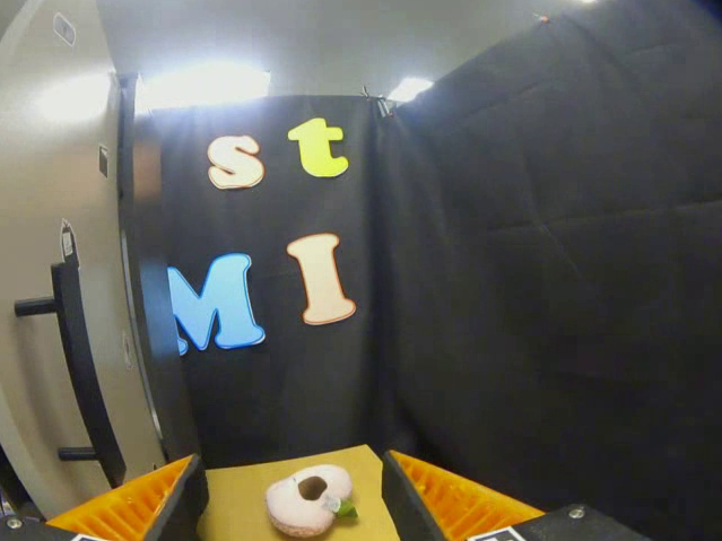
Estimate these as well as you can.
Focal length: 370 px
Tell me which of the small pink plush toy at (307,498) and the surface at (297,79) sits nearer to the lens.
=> The small pink plush toy at (307,498) is nearer.
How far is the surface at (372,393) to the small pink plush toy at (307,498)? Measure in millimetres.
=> Around 603 millimetres.
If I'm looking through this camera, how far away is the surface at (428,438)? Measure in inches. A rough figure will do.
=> 41 inches.
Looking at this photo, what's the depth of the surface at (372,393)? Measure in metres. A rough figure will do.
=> Its depth is about 1.14 metres.
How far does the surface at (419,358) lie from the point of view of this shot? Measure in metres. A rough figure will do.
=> The camera is 1.12 metres from the surface at (419,358).
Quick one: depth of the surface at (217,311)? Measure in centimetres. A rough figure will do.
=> That's 100 centimetres.
